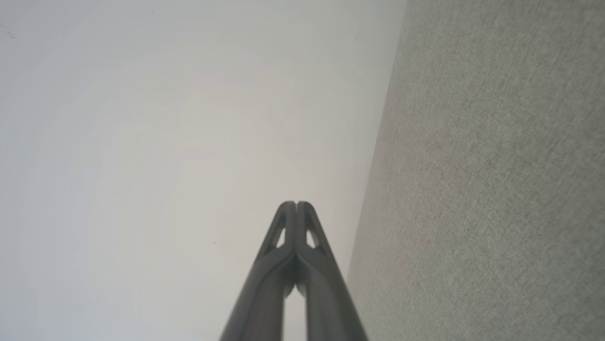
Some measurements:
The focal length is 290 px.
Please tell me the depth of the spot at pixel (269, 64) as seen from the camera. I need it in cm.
49.2
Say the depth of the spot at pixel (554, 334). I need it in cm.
13.9
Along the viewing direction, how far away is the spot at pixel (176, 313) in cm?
73.2
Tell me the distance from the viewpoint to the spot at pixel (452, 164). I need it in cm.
21.7
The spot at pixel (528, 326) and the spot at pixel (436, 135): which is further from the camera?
spot at pixel (436, 135)
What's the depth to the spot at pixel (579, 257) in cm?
12.7
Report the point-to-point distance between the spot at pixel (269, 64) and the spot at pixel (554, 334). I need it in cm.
47.3
